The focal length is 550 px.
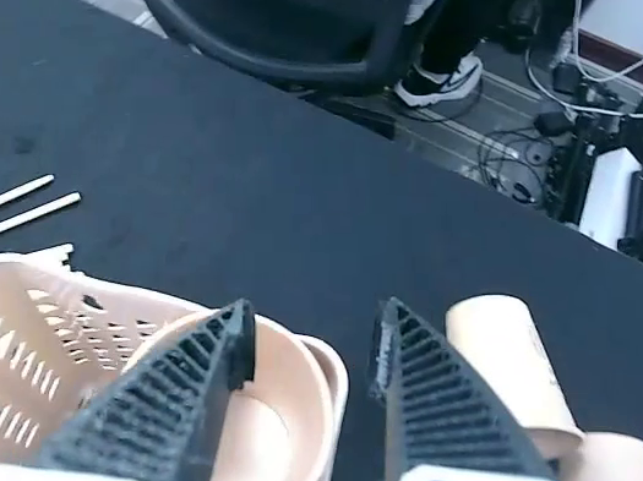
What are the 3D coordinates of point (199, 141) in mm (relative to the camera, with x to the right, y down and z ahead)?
(-98, -80, 439)

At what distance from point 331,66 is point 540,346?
24.10 inches

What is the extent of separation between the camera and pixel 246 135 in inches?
17.68

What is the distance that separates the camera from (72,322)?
10.39 inches

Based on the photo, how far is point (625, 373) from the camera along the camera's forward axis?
408 millimetres

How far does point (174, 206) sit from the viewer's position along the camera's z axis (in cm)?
41.0

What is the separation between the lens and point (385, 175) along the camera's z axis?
0.452 meters

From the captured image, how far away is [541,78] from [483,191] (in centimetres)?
108.0

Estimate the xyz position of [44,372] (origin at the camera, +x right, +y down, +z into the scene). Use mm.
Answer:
(-146, 70, 289)

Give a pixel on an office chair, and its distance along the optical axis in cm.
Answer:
[306, 1], 81.3 cm

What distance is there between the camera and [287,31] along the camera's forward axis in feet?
2.817

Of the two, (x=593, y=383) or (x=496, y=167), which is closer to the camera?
(x=593, y=383)

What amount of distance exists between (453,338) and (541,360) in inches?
2.06

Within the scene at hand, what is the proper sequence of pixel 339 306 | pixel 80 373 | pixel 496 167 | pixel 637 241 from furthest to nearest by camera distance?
pixel 496 167, pixel 637 241, pixel 339 306, pixel 80 373

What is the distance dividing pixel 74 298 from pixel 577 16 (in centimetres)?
150.7

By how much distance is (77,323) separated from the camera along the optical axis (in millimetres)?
264

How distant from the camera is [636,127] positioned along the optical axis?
1226mm

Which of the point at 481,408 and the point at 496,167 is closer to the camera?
the point at 481,408
